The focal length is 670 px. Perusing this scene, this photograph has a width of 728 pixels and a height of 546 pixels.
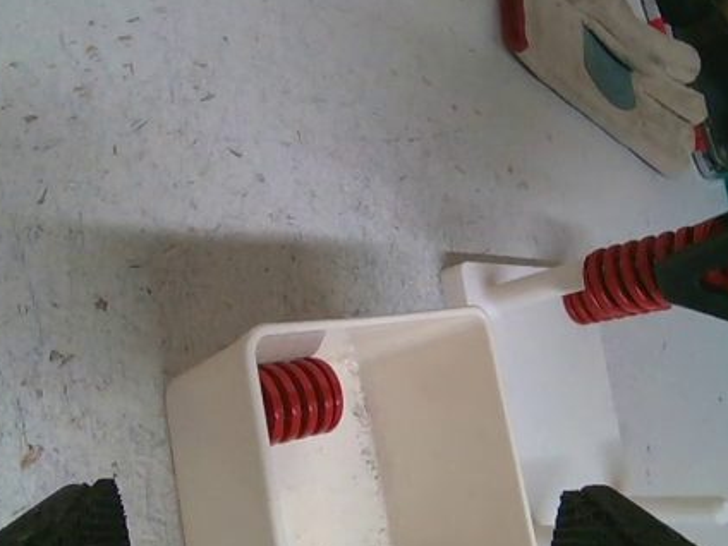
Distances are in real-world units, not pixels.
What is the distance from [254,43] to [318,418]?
174 millimetres

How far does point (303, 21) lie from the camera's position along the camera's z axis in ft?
1.093

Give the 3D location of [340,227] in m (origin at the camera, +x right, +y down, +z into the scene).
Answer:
(-0.011, -0.021, 0.316)

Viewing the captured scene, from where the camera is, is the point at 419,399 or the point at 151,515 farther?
the point at 419,399

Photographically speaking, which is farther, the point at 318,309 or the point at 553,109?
the point at 553,109

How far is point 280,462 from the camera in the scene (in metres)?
0.261

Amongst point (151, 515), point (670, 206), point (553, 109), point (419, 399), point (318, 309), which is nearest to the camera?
point (151, 515)

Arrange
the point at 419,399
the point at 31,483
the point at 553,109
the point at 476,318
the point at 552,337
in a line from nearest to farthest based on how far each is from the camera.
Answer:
1. the point at 31,483
2. the point at 476,318
3. the point at 419,399
4. the point at 552,337
5. the point at 553,109

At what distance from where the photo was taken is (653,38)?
56.2 centimetres

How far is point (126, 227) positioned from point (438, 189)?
0.181 metres

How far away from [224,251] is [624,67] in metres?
0.410

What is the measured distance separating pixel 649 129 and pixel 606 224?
116 millimetres

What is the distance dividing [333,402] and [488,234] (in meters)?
0.177

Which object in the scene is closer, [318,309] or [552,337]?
[318,309]

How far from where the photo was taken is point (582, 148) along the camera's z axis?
1.587ft

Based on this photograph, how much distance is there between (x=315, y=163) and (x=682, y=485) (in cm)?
34.8

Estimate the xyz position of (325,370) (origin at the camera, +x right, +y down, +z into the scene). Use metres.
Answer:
(-0.015, 0.037, 0.252)

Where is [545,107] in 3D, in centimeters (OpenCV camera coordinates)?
(12.4, -11.3, 46.4)

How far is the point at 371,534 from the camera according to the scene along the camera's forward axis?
283 mm

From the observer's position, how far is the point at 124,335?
23.5 centimetres

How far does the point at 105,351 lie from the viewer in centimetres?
22.9

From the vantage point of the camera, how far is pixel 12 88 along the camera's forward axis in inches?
9.11

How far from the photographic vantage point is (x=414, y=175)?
0.359m
